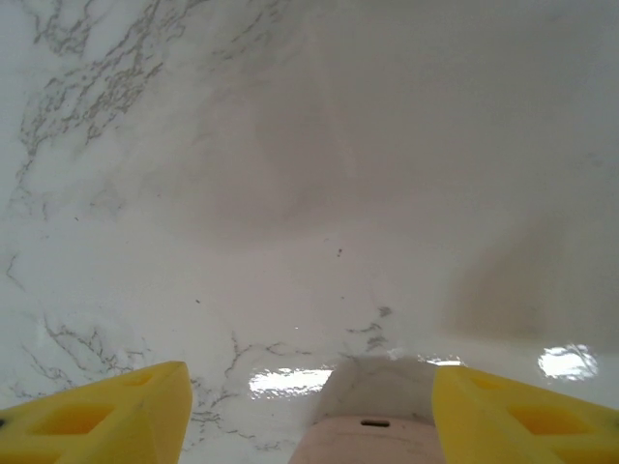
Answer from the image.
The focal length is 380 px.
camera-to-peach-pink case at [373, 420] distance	118 millimetres
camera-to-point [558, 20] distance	76 millimetres
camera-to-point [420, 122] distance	90 millimetres
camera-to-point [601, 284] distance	88 millimetres
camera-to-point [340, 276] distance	109 millimetres
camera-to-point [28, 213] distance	145 millimetres
